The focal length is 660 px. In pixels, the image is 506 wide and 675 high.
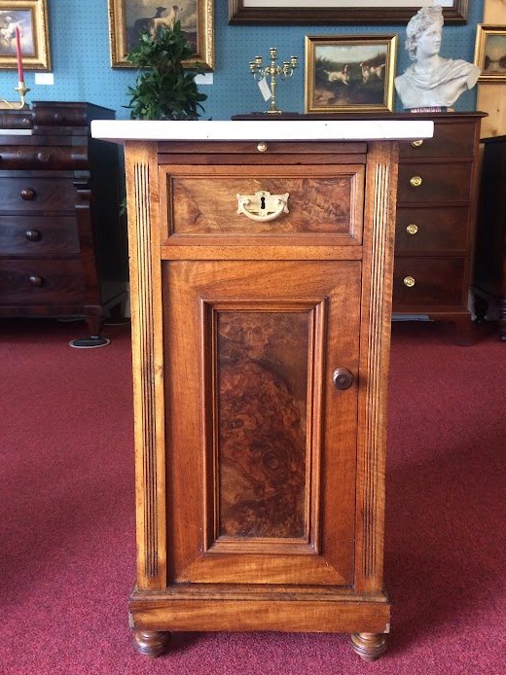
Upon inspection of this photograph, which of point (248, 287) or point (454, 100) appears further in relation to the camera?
point (454, 100)

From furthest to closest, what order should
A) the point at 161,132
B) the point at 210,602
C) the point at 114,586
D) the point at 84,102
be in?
the point at 84,102 > the point at 114,586 > the point at 210,602 > the point at 161,132

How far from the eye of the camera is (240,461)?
1.31 m

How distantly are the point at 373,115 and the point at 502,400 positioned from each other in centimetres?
175

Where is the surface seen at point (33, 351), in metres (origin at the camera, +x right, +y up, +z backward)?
(-1.18, -0.08, -3.57)

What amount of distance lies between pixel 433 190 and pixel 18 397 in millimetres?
2276

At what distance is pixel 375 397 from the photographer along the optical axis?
1.26 meters

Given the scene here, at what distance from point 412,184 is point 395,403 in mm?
1294

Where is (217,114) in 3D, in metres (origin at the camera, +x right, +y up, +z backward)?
(-0.21, 1.34, -3.94)

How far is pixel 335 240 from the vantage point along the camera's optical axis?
3.92 ft

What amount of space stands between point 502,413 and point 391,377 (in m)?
0.56

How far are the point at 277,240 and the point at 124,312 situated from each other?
323cm

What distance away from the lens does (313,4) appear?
3742 mm

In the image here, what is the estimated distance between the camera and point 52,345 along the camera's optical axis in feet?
12.0

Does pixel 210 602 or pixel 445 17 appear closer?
pixel 210 602

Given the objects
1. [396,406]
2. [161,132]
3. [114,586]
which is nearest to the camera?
[161,132]

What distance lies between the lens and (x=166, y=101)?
3.45 m

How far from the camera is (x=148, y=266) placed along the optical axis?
122 centimetres

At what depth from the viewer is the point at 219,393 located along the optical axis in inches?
50.6

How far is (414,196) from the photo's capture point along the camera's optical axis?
11.3 ft

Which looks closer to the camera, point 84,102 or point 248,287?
point 248,287

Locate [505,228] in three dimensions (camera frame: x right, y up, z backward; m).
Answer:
(1.37, 0.59, -3.55)

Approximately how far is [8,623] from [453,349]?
2.72 meters
